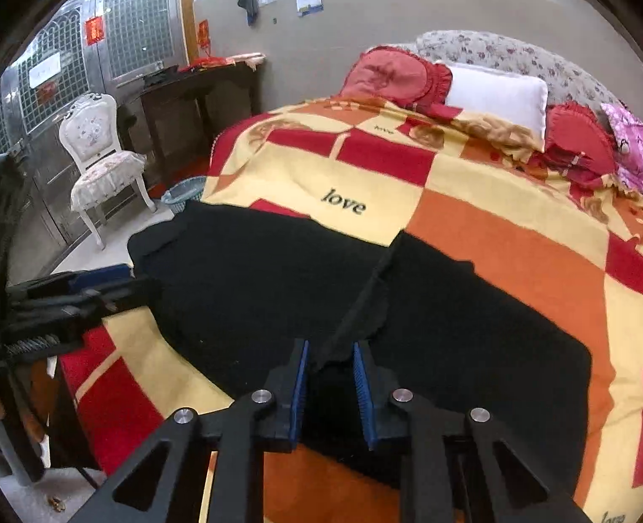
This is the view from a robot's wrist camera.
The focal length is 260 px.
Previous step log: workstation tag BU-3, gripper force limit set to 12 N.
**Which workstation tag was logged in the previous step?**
BU-3

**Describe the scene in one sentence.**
A black robot gripper faces a bed with a colourful checked blanket, a black cloth spread on top and pillows at the far end, with a white chair and a dark table off to the left.

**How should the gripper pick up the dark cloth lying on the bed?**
Pinch a single edge gently and lift slowly so the blanket underneath isn't dragged along.

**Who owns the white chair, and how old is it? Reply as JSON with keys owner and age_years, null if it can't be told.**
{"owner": null, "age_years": null}

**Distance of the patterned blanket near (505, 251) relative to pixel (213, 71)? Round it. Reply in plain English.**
It comes to 69 inches.

